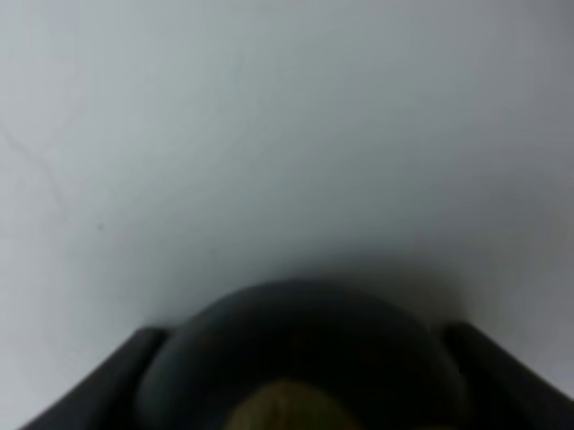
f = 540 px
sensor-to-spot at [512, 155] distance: 124 millimeters.
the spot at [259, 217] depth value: 124 millimeters.
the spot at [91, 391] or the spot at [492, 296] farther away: The spot at [492, 296].
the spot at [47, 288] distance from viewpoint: 126 millimeters.
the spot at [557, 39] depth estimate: 117 millimeters.
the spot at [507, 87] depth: 119 millimeters.
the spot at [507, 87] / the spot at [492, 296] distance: 50 millimeters.
